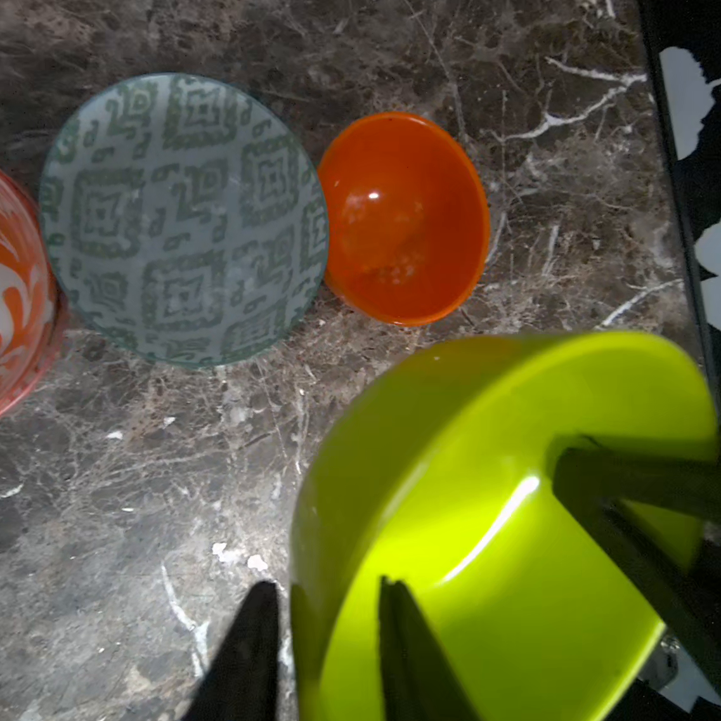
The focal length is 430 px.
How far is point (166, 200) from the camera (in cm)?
22.3
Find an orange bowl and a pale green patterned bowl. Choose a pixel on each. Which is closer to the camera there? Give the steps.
Orange bowl: pixel (399, 175), depth: about 27.0 cm
Pale green patterned bowl: pixel (184, 222), depth: about 22.8 cm
Depths: 22.8 < 27.0
Closer: pale green patterned bowl
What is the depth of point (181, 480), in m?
0.25
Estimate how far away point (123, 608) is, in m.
0.24
